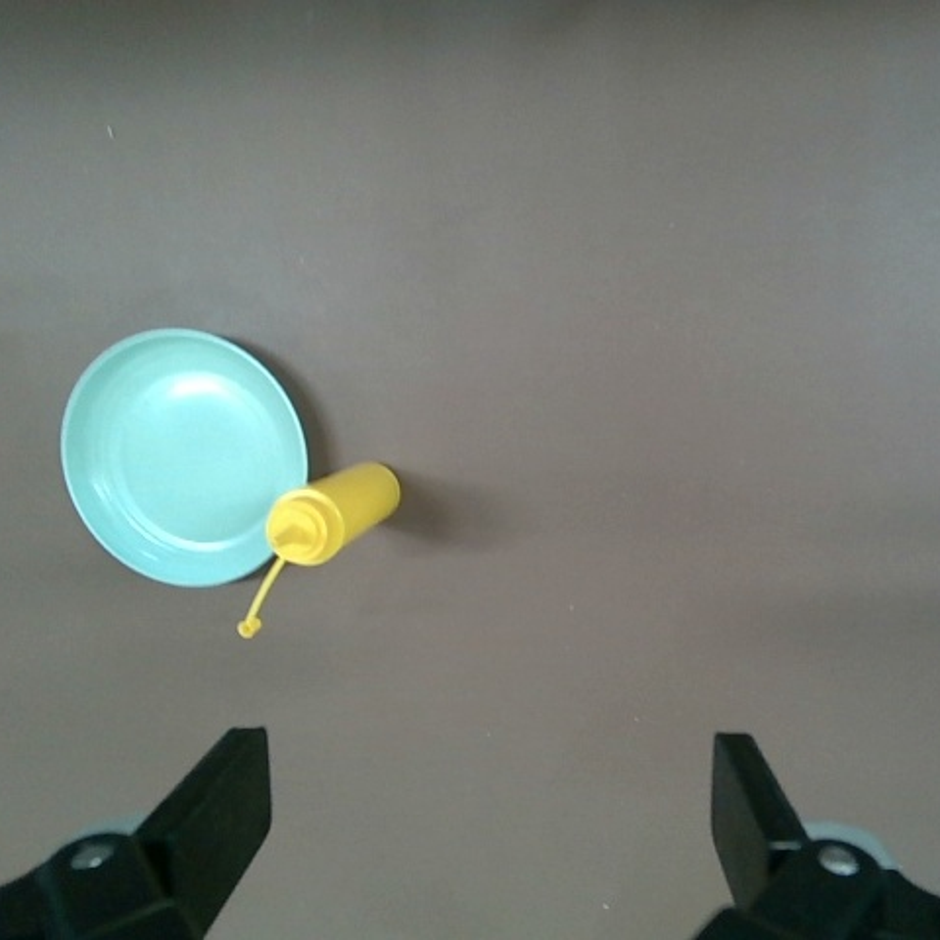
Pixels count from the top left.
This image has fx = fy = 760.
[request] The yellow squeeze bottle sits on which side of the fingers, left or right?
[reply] left
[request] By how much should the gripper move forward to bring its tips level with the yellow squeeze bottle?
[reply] 293mm
